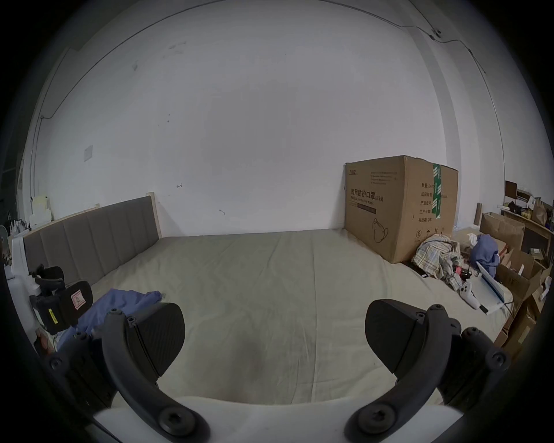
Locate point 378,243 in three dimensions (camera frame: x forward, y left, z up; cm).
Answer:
(77.1, -54.8, -11.8)

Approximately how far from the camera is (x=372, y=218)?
83.2 cm

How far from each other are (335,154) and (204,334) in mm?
1260

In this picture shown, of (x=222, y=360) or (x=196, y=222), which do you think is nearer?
(x=222, y=360)

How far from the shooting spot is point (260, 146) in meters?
1.061

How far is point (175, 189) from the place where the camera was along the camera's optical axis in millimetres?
1102

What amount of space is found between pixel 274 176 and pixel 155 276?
3.108 feet

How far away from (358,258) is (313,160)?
73.1 cm

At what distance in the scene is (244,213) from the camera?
117.9 centimetres

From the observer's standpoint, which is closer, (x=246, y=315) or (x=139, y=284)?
(x=246, y=315)

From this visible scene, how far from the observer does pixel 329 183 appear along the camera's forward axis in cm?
115.2

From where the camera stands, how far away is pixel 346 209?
3.897ft

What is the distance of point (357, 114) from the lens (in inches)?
38.80

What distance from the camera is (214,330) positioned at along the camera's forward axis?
0.367m

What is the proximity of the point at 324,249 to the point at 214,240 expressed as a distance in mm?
706

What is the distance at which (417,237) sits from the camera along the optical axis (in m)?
0.610

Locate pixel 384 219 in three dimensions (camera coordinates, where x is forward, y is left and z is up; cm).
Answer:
(72.0, -54.4, 1.4)

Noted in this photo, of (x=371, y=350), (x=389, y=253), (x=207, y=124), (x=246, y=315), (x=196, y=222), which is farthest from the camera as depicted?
(x=196, y=222)

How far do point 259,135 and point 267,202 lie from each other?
1.572 ft

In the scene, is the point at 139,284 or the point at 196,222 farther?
the point at 196,222

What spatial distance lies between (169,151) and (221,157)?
1.476ft

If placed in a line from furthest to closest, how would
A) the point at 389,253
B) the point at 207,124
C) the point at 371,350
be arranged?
the point at 207,124
the point at 389,253
the point at 371,350

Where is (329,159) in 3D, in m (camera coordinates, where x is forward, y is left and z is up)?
(1.101, -0.385, 0.457)
